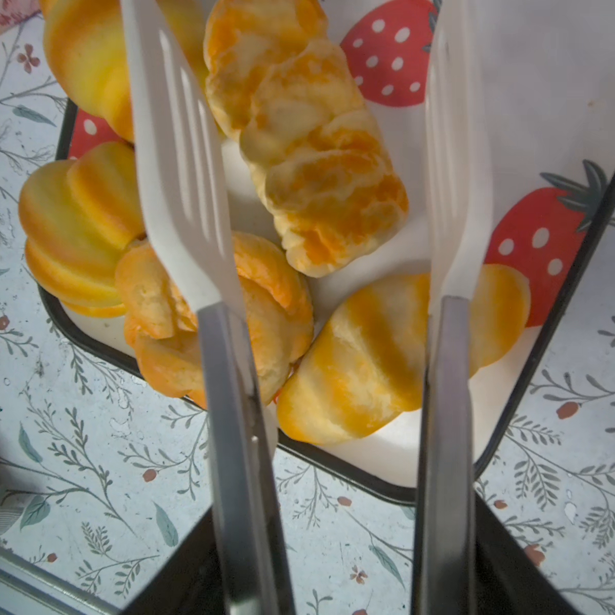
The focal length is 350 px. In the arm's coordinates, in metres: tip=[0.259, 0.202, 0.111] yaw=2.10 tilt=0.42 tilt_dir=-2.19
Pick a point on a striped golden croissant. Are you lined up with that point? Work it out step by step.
Striped golden croissant: pixel (283, 95)
Going straight down, the gripper lands at: (369, 409)
Error right in the picture ≈ -0.032 m
Error up in the picture ≈ 0.120 m
Picture right, in the arm's axes = (cos(yaw), sin(yaw)) = (cos(2.10), sin(2.10)) = (-0.505, 0.863)
Picture up, in the arm's axes = (-sin(yaw), cos(yaw)) = (-0.863, -0.505)
Move = error right × picture right + error up × picture up = -0.032 × (-0.505, 0.863) + 0.120 × (-0.863, -0.505) = (-0.087, -0.088) m
Goal = tip + move = (0.259, 0.202) + (-0.087, -0.088) = (0.172, 0.114) m
Distance to move = √((-0.087)² + (-0.088)²) = 0.124 m
Lined up (within 0.02 m)? 0.124 ≥ 0.02, so no
